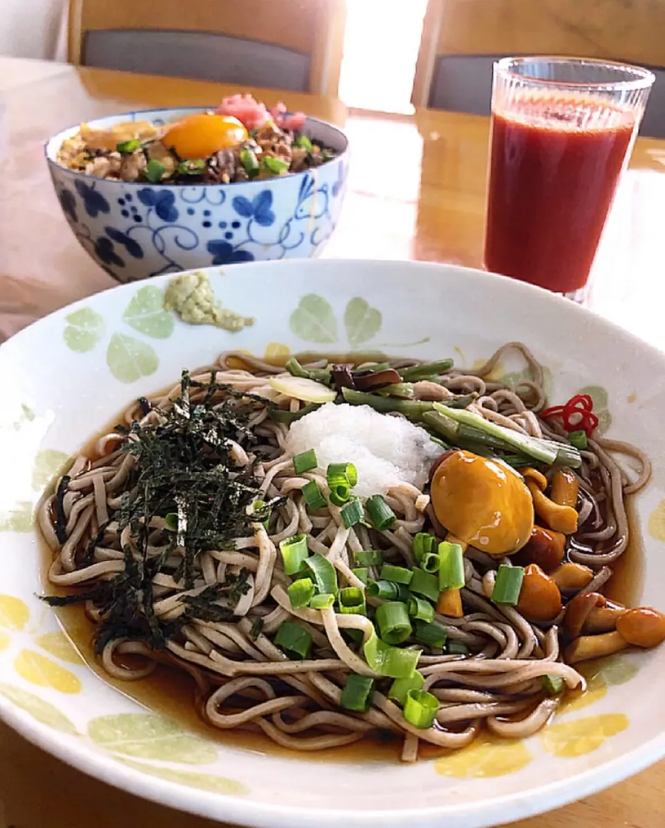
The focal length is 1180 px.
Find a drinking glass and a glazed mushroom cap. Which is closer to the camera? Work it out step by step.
Drinking glass: at (557, 163), depth ≈ 51.6 cm
Glazed mushroom cap: at (482, 503), depth ≈ 40.3 cm
Compare the depths: 40.3 < 51.6
Closer to the camera: glazed mushroom cap
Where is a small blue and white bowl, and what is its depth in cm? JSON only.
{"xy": [201, 211], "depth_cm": 48.6}
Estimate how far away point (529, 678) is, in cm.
38.6
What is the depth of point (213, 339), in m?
0.507
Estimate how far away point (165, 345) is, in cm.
49.8
